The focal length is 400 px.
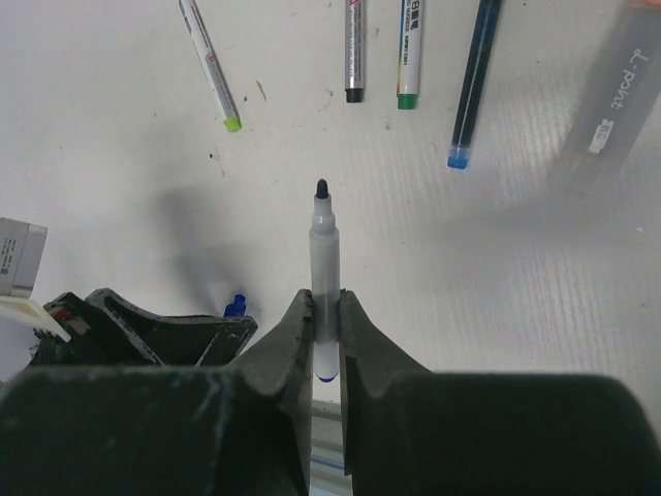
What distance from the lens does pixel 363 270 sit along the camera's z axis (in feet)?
0.85

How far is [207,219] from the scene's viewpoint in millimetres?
337

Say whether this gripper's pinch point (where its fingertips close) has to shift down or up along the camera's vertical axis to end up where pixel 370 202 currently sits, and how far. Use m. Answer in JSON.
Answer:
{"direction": "up", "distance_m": 0.047}

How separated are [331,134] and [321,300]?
147 millimetres

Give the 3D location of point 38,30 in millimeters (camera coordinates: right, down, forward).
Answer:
(-306, -230, 416)

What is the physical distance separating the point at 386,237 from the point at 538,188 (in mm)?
87

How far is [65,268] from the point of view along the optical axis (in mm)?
533

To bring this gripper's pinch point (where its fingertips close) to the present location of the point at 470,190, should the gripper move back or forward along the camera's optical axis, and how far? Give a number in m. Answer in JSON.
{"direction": "forward", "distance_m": 0.059}

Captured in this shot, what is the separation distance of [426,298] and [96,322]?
192 mm

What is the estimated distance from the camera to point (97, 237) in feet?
1.50

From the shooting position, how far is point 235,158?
30.0 cm

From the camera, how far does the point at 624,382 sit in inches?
7.50

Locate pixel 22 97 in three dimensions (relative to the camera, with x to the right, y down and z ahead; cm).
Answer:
(-37.2, -18.3, 47.7)

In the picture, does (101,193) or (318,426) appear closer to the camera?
(318,426)

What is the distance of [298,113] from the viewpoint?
0.26m

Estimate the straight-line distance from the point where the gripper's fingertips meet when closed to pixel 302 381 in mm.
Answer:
82

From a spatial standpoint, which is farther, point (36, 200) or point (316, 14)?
point (36, 200)

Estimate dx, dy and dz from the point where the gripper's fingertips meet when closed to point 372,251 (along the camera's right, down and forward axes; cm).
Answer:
(2.7, -1.7, 10.3)

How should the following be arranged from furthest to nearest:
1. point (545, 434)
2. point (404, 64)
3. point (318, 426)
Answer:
point (318, 426), point (404, 64), point (545, 434)

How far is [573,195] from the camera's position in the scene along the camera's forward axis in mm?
182

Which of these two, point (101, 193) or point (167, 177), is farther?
point (101, 193)

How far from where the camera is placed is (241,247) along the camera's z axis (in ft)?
1.05

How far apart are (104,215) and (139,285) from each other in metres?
0.09

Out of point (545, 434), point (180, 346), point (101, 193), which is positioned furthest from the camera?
point (101, 193)

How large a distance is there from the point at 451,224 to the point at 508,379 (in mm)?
193

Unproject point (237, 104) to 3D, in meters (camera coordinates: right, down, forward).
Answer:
(-0.068, -0.104, 0.285)

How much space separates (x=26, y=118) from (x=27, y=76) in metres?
0.05
